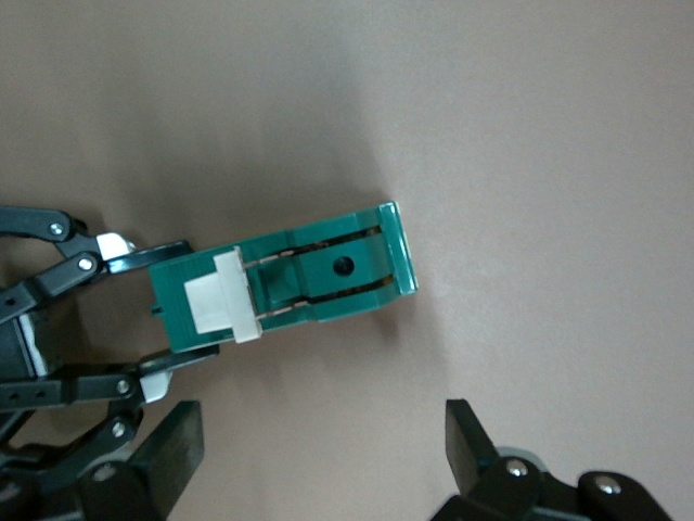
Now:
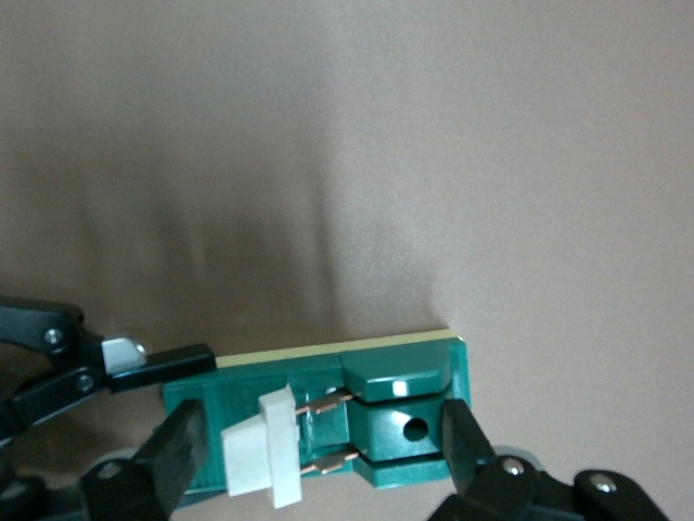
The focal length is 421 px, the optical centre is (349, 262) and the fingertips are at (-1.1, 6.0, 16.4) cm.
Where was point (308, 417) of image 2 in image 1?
[262, 275]
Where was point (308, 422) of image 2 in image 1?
[263, 280]
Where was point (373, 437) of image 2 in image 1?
[309, 277]
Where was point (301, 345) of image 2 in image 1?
[265, 233]
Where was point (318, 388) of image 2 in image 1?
[268, 252]
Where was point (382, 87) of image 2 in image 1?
out of view
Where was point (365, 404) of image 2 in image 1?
[302, 253]
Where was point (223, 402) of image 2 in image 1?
[195, 272]
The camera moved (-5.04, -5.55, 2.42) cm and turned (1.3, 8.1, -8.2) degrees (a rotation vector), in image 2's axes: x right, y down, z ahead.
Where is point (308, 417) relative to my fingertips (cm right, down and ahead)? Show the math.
In image 1: (262, 275)
Lens distortion: small
With the camera's turn undone = (262, 275) rotated by (-1.3, -8.1, 8.2) degrees = (196, 268)
Parallax in y = 268 - 417 = -149 px
Pixels from centre = 268 - 262 = 6 px
Depth = (focal length * move down - pixels from centre * move ahead) / parallax = (421 * (-5.55) - 6 * 2.42) / (-149) = (-2336.55 - 14.52) / (-149) = -2351.07 / (-149) = 15.8 cm
Right of the camera = (x - centre x) * depth / focal length = (308 - 349) * 15.8 / 421 = -1.5 cm
Down from the camera = (y - centre y) * depth / focal length = (417 - 262) * 15.8 / 421 = 5.8 cm
Offset = (right, down, depth) - fingertips = (-1.5, 5.8, 15.8) - (-1.1, 6.0, 16.4) = (-0.4, -0.2, -0.6) cm
Between the fingers? yes
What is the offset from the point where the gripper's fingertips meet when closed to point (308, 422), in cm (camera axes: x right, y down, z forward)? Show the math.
In image 1: (263, 280)
Lens distortion: small
With the camera's turn undone = (263, 280) rotated by (-1.3, -8.1, 8.2) degrees = (196, 273)
Parallax in y = 273 - 422 = -149 px
Pixels from centre = 273 - 262 = 11 px
Depth = (focal length * move down - pixels from centre * move ahead) / parallax = (421 * (-5.55) - 11 * 2.42) / (-149) = (-2336.55 - 26.62) / (-149) = -2363.17 / (-149) = 15.9 cm
Right of the camera = (x - centre x) * depth / focal length = (308 - 349) * 15.9 / 421 = -1.5 cm
Down from the camera = (y - centre y) * depth / focal length = (422 - 262) * 15.9 / 421 = 6.0 cm
Offset = (right, down, depth) - fingertips = (-1.5, 6.0, 15.9) - (-1.1, 6.0, 16.4) = (-0.4, 0.0, -0.5) cm
Between the fingers? yes
